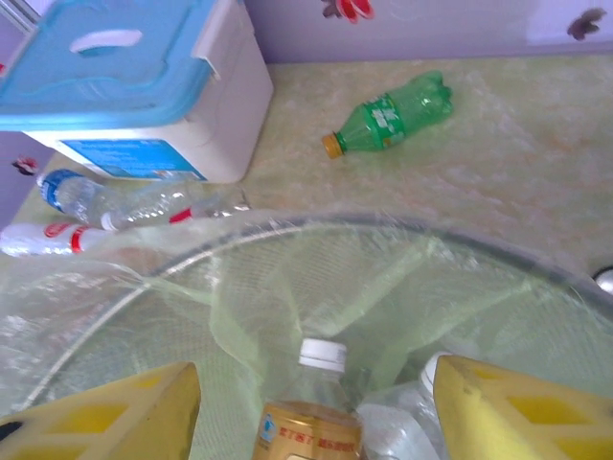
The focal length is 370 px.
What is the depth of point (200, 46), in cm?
38.4
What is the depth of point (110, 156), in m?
0.52
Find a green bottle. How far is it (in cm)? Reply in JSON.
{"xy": [388, 119], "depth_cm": 43.2}
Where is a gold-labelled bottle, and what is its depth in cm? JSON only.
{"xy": [309, 424], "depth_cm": 20.8}
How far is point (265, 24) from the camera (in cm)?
56.8
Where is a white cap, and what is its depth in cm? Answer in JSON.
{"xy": [318, 354], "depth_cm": 23.3}
